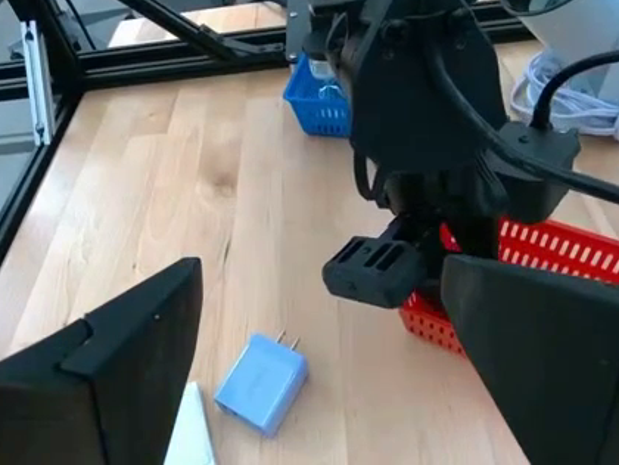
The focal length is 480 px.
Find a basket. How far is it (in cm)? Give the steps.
Position in the image: (323, 115)
Edges: (290, 78), (344, 137)
Span in the image = sqrt((344 - 290)^2 + (137 - 78)^2) = 80 px
Actual span: about 8.4 cm
Depth = focal length * actual span / span in the image = 480 * 8.4 / 80 = 50.4 cm
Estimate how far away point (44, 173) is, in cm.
56.3
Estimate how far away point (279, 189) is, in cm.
48.5
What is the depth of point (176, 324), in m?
0.087
